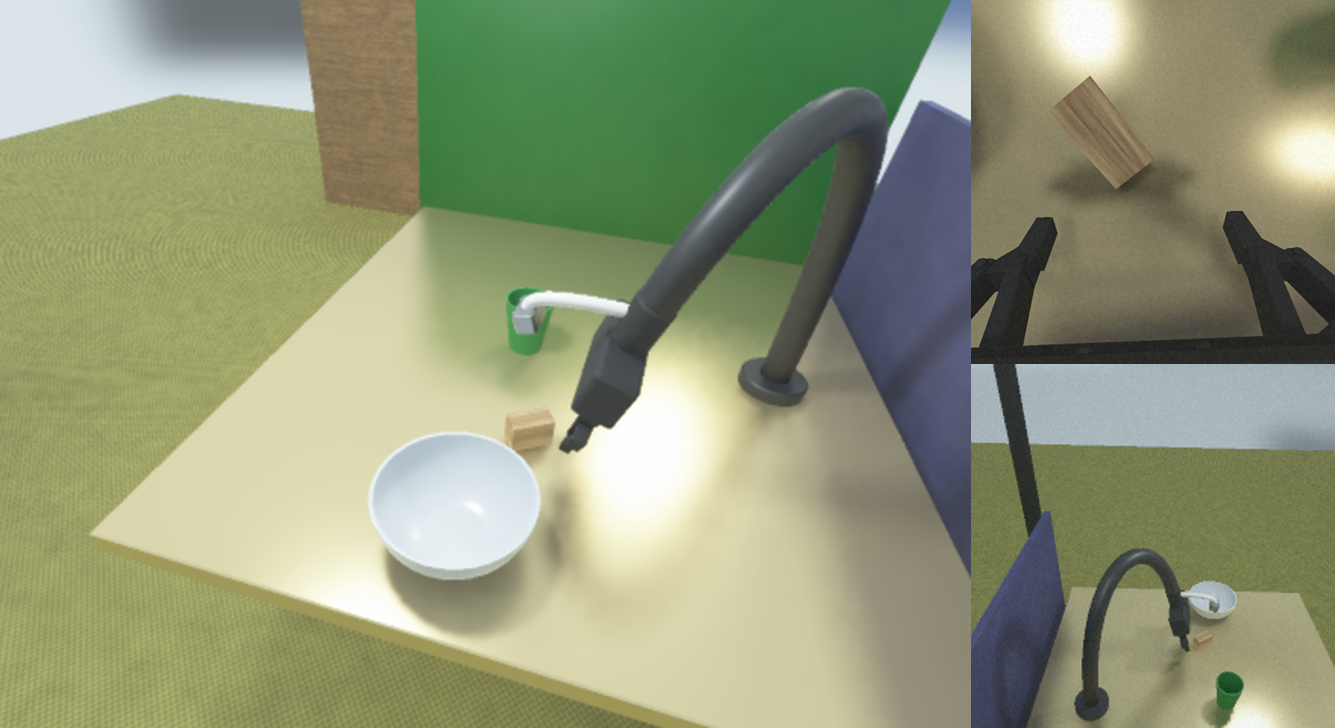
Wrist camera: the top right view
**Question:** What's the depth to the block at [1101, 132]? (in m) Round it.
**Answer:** 0.12 m.

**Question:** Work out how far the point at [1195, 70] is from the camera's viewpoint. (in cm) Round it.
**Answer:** 15 cm.

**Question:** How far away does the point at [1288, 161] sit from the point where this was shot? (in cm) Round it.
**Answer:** 18 cm.

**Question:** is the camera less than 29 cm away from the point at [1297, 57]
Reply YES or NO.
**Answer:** YES.

